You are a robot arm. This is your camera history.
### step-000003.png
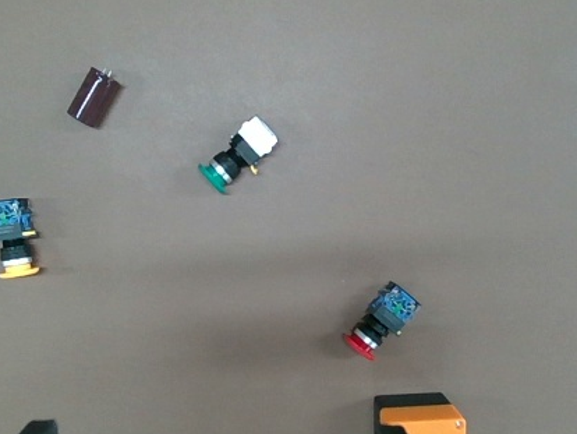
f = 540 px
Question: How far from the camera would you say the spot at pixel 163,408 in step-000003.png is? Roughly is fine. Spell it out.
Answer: five hundred sixty-eight millimetres

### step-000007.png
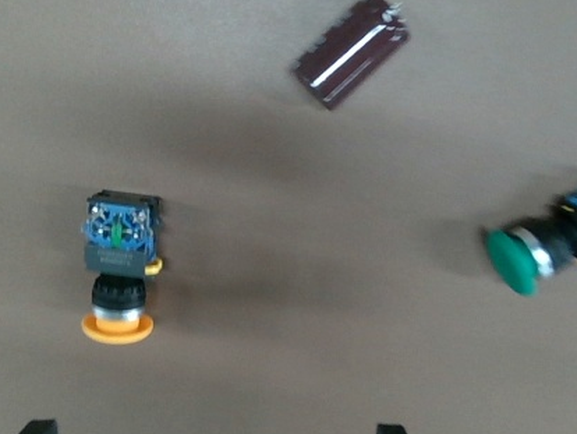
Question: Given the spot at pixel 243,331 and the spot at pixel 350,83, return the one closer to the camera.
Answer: the spot at pixel 350,83

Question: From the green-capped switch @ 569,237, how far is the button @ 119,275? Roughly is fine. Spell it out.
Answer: two hundred thirty-seven millimetres

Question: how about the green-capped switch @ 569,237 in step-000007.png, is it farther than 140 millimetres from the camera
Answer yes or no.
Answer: yes

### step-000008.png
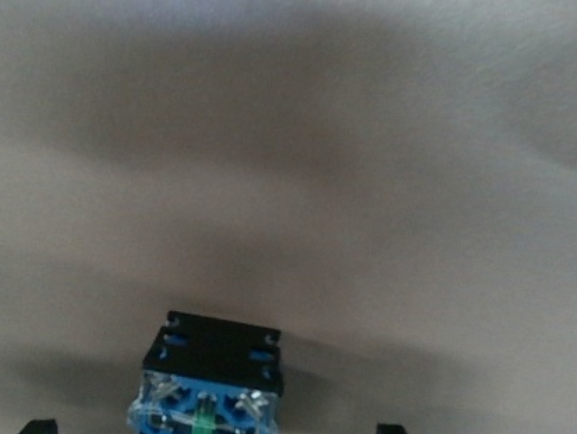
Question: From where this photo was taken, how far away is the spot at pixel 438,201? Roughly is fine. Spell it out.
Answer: one hundred thirty-seven millimetres

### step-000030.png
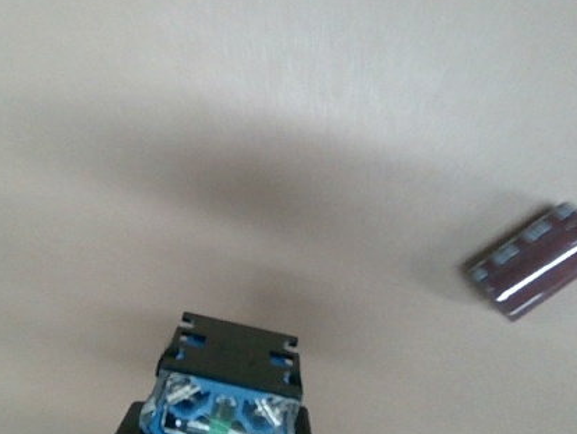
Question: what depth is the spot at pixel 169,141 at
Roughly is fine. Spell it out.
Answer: two hundred fifty millimetres

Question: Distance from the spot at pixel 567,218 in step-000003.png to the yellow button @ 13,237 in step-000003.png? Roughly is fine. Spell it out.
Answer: five hundred sixty-one millimetres

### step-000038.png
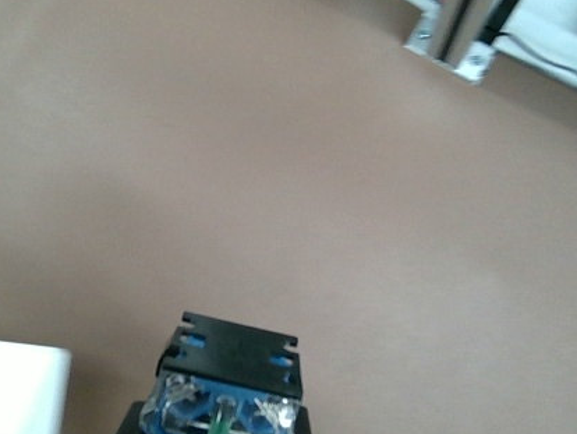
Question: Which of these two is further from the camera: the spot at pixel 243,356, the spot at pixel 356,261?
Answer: the spot at pixel 356,261

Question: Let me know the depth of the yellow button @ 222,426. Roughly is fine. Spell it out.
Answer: one hundred thirty millimetres

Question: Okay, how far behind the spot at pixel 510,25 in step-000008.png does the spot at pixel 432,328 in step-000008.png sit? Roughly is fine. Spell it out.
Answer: twenty-six millimetres

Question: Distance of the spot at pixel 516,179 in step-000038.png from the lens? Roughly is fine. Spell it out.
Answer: five hundred thirty-six millimetres

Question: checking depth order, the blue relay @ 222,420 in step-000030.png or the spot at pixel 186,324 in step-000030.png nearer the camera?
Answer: the blue relay @ 222,420 in step-000030.png

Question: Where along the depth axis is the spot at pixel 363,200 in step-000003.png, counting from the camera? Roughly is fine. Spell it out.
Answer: five hundred fifty-seven millimetres

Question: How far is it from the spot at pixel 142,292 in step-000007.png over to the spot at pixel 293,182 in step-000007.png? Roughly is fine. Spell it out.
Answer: one hundred two millimetres

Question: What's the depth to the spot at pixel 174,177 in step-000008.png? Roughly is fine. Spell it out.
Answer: one hundred thirty-five millimetres

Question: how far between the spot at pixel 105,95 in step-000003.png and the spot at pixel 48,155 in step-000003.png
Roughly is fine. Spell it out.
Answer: eighty-nine millimetres

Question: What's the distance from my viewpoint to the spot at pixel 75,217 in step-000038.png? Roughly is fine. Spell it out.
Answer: five hundred fifty-eight millimetres

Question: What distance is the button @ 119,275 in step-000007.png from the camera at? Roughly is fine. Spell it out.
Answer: two hundred eighty-five millimetres

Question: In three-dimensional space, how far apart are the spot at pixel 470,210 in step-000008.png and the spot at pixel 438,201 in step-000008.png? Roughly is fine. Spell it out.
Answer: eight millimetres

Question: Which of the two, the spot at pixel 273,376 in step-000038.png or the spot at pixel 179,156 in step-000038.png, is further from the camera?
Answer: the spot at pixel 179,156 in step-000038.png

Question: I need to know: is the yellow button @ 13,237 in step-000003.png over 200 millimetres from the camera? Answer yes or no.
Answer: yes

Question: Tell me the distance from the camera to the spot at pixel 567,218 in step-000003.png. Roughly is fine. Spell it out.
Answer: five hundred seventy-one millimetres

